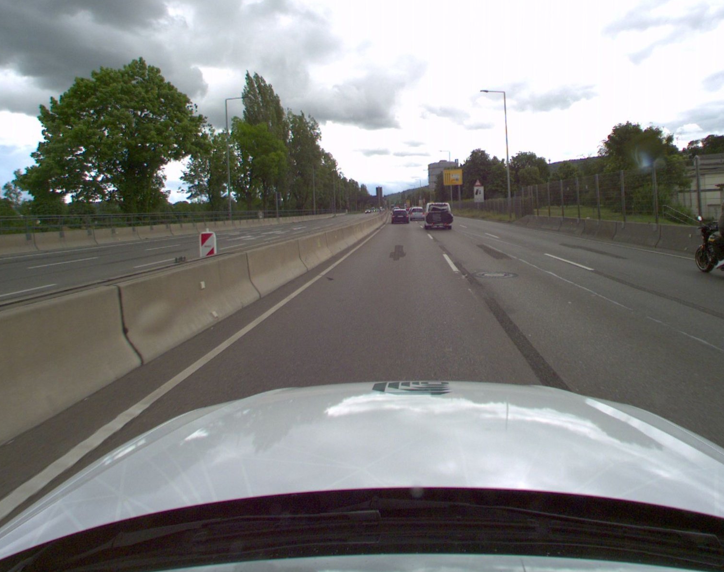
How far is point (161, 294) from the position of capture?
18.7 feet

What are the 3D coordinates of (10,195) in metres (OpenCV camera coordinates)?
(-17.82, -4.72, 25.17)

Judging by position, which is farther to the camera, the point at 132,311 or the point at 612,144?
the point at 612,144

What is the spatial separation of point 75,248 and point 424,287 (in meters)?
18.9

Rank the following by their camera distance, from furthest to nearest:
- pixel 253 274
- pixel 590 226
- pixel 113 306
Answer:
pixel 590 226
pixel 253 274
pixel 113 306

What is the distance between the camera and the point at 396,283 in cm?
958

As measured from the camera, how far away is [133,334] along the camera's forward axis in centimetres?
512

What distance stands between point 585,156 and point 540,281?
6521 centimetres

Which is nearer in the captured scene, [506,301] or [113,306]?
[113,306]

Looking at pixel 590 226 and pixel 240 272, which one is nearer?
pixel 240 272

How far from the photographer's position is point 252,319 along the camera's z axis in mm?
6883

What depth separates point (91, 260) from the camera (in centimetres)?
1699

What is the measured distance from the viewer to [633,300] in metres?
7.25

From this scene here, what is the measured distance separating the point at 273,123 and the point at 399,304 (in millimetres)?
59668

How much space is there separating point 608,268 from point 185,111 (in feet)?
104

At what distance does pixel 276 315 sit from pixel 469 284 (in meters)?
4.00

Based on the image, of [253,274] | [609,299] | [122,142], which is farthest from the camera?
[122,142]

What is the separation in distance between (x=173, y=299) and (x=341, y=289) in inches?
146

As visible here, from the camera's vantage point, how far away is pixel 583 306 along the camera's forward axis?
274 inches

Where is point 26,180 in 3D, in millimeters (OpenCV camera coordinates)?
(-20820, -6649, 30580)

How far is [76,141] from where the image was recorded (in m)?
28.9

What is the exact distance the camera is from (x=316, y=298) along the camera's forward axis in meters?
8.26

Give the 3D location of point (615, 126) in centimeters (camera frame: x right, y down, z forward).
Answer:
(1924, -1176, 3234)
